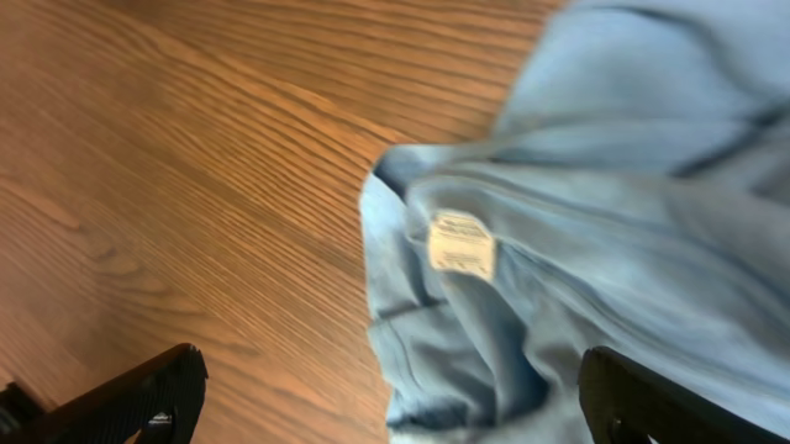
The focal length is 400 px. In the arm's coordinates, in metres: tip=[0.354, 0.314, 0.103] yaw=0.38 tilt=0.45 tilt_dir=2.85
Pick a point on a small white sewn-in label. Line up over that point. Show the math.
Small white sewn-in label: pixel (462, 244)
Where the gripper would land: (461, 273)
Gap right in the picture ≈ 0.001 m
Gap up in the picture ≈ 0.014 m
Picture right, in the arm's axes = (cos(yaw), sin(yaw)) = (cos(0.38), sin(0.38)) = (0.929, 0.371)
Picture up, in the arm's axes = (-sin(yaw), cos(yaw)) = (-0.371, 0.929)
Move = gap right × picture right + gap up × picture up = 0.001 × (0.929, 0.371) + 0.014 × (-0.371, 0.929) = (-0.004, 0.013) m
Target = tip + move = (0.354, 0.314) + (-0.004, 0.013) = (0.350, 0.327) m
Distance to move = √((-0.004)² + 0.013²) = 0.014 m
Lined up before moving (within 0.02 m)? 0.014 < 0.02, so yes
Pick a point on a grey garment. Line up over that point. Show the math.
Grey garment: pixel (621, 184)
Where the gripper would land: (461, 273)
Gap right in the picture ≈ 0.057 m
Gap up in the picture ≈ 0.040 m
Picture right, in the arm's axes = (cos(yaw), sin(yaw)) = (cos(0.38), sin(0.38)) = (0.929, 0.371)
Picture up, in the arm's axes = (-sin(yaw), cos(yaw)) = (-0.371, 0.929)
Move = gap right × picture right + gap up × picture up = 0.057 × (0.929, 0.371) + 0.040 × (-0.371, 0.929) = (0.038, 0.058) m
Target = tip + move = (0.354, 0.314) + (0.038, 0.058) = (0.392, 0.372) m
Distance to move = √(0.038² + 0.058²) = 0.069 m
Lined up before moving (within 0.02 m)? 0.069 ≥ 0.02, so no
